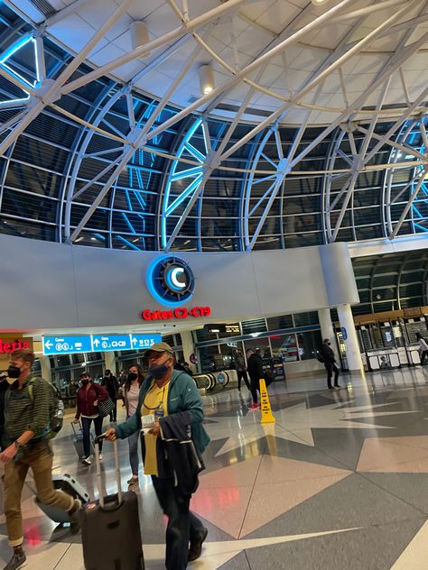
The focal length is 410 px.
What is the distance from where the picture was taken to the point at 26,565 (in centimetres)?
379

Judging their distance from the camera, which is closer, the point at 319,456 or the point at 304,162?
the point at 319,456

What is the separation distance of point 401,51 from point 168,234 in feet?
42.5

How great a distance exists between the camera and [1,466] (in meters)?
9.58

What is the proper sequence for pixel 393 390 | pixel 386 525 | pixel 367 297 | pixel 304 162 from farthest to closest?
1. pixel 367 297
2. pixel 304 162
3. pixel 393 390
4. pixel 386 525

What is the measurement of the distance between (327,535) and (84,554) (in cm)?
202

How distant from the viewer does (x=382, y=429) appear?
707 cm

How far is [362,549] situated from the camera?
319 centimetres

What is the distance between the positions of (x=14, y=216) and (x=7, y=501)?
14.6 meters

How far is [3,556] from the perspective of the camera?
13.4ft

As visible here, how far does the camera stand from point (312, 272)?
23391 millimetres

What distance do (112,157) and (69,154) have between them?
2.21 m

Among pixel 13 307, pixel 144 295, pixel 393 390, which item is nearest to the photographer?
pixel 393 390

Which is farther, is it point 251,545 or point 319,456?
point 319,456

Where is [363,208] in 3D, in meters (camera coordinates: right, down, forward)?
(9.59, -4.90, 26.28)

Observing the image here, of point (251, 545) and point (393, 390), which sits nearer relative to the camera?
point (251, 545)

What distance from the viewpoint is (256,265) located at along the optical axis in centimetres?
2252

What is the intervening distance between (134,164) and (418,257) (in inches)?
888

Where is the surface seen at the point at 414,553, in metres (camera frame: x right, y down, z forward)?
(1.47, 1.98, 3.02)

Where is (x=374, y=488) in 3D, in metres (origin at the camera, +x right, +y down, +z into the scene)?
(1.74, 2.21, 4.45)

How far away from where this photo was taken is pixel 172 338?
30188mm

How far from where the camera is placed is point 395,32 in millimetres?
12836

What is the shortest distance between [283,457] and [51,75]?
14438 mm
